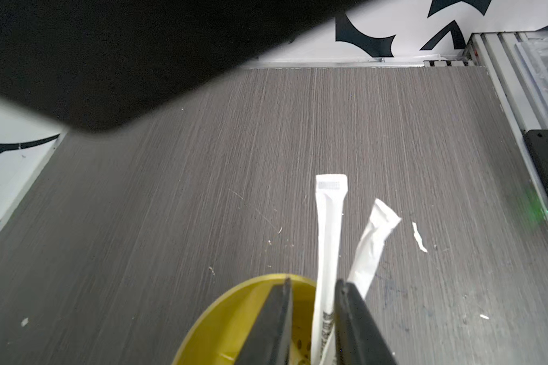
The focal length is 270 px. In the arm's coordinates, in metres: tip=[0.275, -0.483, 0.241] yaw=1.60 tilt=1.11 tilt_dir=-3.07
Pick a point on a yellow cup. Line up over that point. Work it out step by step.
Yellow cup: at (214, 340)
Going straight down, the gripper lands at: (330, 337)
Error right in the picture ≈ -0.070 m
Error up in the picture ≈ -0.007 m
Picture right, in the arm's axes = (cos(yaw), sin(yaw)) = (cos(1.60), sin(1.60)) = (-0.029, 1.000)
Picture up, in the arm's axes = (-sin(yaw), cos(yaw)) = (-1.000, -0.029)
Move = error right * picture right + error up * picture up = -0.070 * (-0.029, 1.000) + (-0.007) * (-1.000, -0.029) = (0.009, -0.070) m
Target = tip + move = (0.275, -0.483) + (0.009, -0.070) = (0.284, -0.553) m
Distance to move = sqrt(0.009^2 + (-0.070)^2) = 0.071 m
Lined up to begin with (within 0.02 m)? 0.071 >= 0.02, so no
